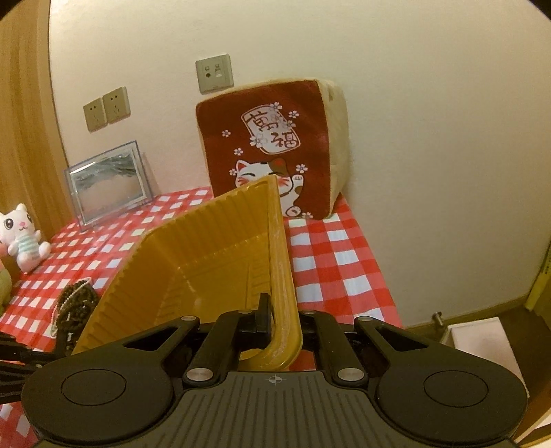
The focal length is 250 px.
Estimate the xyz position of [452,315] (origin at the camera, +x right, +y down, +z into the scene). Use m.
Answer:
(0.765, 0.332, 0.880)

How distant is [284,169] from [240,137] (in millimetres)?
93

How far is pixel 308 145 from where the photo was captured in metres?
0.36

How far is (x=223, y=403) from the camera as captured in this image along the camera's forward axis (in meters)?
0.05

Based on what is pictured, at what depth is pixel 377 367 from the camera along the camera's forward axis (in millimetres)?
65

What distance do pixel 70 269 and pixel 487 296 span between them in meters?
1.44

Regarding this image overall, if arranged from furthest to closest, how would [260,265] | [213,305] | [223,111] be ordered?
1. [223,111]
2. [260,265]
3. [213,305]

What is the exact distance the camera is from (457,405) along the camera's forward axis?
0.04m

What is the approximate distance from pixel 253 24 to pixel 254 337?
63.3 cm

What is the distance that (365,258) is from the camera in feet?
1.01

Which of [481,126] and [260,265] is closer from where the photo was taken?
[260,265]

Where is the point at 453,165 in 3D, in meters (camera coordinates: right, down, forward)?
(0.506, -0.207, 0.583)

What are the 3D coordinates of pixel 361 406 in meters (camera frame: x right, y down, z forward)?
(0.018, 0.036, 0.044)

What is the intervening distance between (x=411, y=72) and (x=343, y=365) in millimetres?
682

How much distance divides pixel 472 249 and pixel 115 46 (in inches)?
50.70

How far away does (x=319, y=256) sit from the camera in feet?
1.07

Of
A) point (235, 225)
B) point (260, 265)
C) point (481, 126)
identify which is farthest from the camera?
point (481, 126)

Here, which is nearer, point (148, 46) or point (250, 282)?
point (250, 282)

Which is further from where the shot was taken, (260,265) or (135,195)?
(135,195)

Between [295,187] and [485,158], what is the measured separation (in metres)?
0.64

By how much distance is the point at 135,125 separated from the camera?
56.5cm

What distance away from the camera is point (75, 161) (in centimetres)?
60.9

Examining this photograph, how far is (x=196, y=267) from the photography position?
1.009ft
